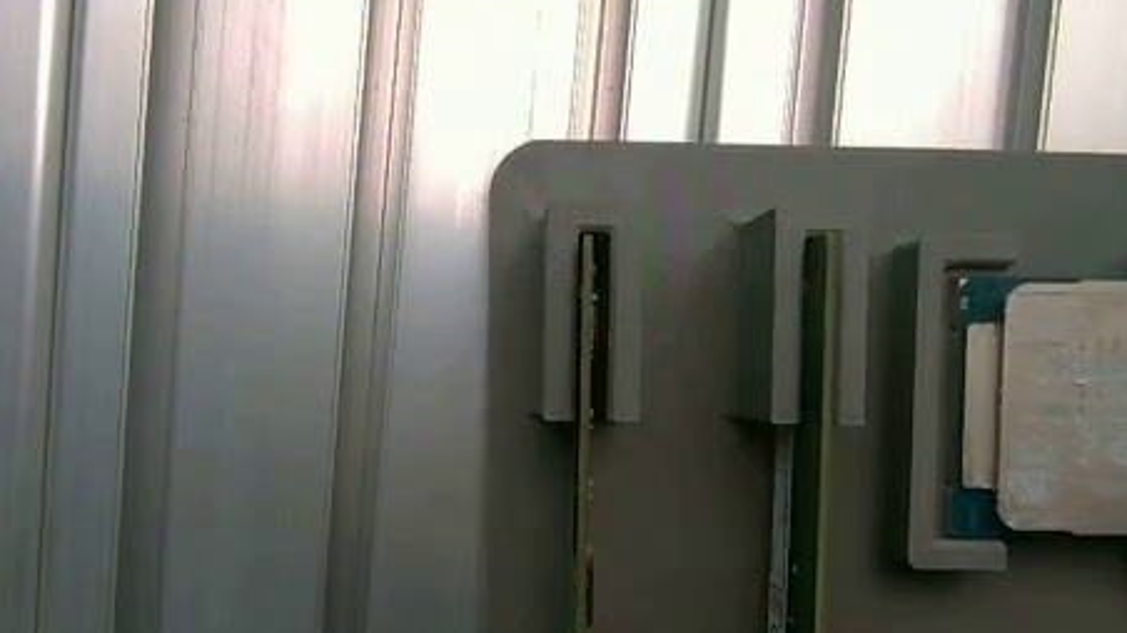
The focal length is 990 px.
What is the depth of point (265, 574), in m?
0.187
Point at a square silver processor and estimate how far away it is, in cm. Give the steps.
Location: (1115, 427)
Edges: (1117, 282), (1117, 534)
Span in pixels = 534 − 282 = 252 px
Physical span ≈ 4.3 cm
Distance = focal length × physical span ÷ span in pixels = 990 × 4.3 ÷ 252 = 16.9 cm
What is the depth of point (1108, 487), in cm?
16.8
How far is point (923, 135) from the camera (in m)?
0.185
